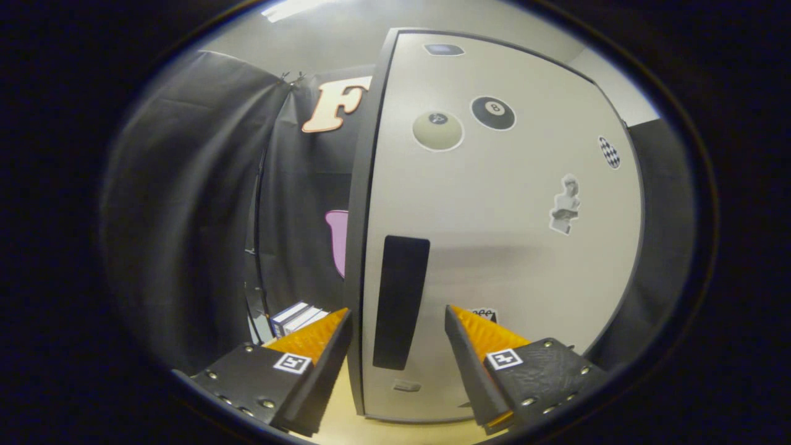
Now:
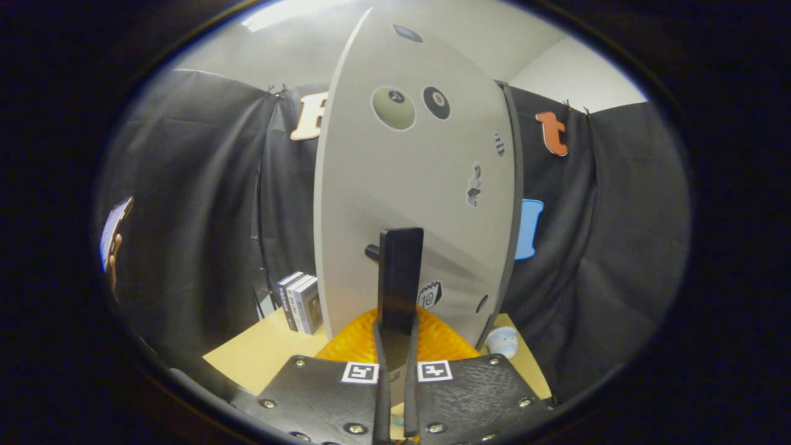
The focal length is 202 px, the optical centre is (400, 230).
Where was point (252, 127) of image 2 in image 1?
[257, 116]
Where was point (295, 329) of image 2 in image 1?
hidden
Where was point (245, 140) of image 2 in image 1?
[246, 131]
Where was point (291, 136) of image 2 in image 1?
[304, 128]
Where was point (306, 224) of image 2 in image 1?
[315, 239]
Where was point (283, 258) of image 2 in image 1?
[285, 279]
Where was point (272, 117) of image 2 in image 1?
[282, 106]
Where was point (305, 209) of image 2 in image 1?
[314, 221]
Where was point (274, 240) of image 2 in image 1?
[273, 256]
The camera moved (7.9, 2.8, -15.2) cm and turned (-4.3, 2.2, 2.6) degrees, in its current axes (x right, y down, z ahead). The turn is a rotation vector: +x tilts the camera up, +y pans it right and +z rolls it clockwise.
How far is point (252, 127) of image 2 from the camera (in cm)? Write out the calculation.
Match in image 1: (257, 116)
Lens distortion: too large to triangulate
Estimated depth ~ 56.6 cm
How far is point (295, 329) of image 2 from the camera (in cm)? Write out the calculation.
Match in image 1: hidden, so can't triangulate
Estimated depth ~ 61.1 cm
